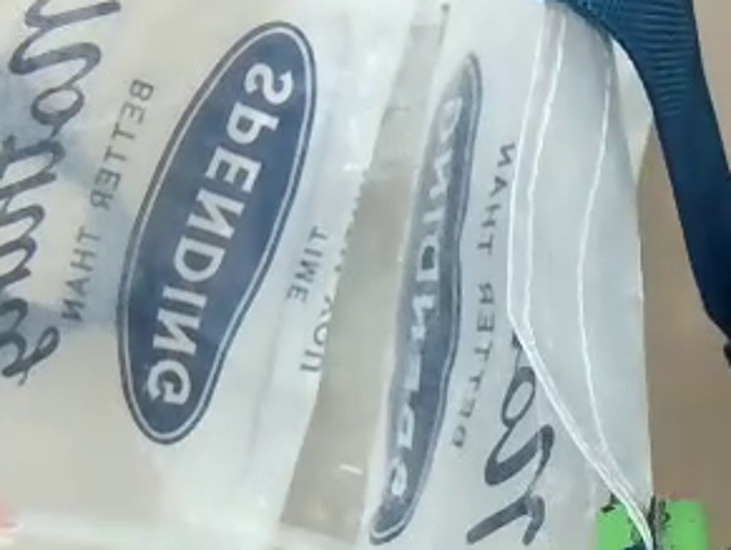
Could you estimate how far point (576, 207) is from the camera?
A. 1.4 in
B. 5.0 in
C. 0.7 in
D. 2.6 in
B.
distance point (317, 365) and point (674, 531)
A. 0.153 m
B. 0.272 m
A.
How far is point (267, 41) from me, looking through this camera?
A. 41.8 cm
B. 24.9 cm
B.
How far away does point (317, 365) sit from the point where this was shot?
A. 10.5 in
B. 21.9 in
A.
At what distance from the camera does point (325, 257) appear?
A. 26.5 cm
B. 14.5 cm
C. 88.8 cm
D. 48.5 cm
A.
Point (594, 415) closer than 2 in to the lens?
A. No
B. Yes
A.
